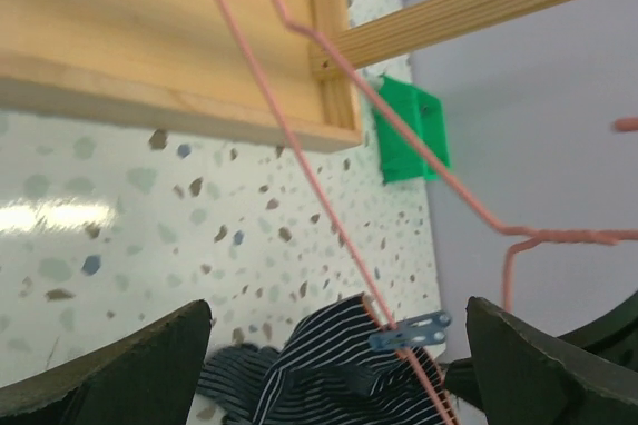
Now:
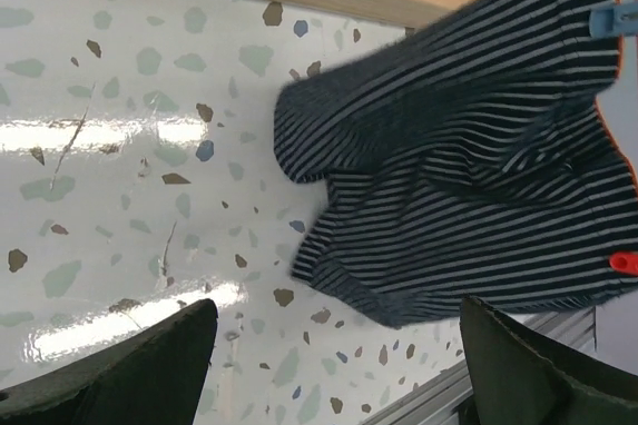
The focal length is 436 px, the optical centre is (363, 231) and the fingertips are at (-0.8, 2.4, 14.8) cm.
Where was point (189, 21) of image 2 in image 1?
[79, 149]
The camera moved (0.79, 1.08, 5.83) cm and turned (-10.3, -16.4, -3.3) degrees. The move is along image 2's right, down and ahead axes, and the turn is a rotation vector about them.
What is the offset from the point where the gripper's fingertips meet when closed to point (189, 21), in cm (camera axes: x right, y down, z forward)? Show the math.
Same point in image 1: (79, 149)
Lens distortion: small
Without the rotation = (79, 149) rotated by (10.3, 16.4, 3.3) degrees = (230, 68)
Disparity in y = 68 - 21 = 47 px
Pixels from centre = 68 - 231 = -163 px
Depth = (focal length * move down - pixels from centre * move ahead) / disparity = (436 * 1.08 - (-163) * 5.83) / 47 = (470.88 - (-950.29)) / 47 = 1421.17 / 47 = 30.2 cm
Right of the camera ~ -12.2 cm
Down from the camera ~ -14.8 cm
From the fingertips = (right, down, depth) - fingertips = (-12.2, -14.8, 30.2) - (-0.8, 2.4, 14.8) = (-11.4, -17.2, 15.4) cm
Between the fingers? no
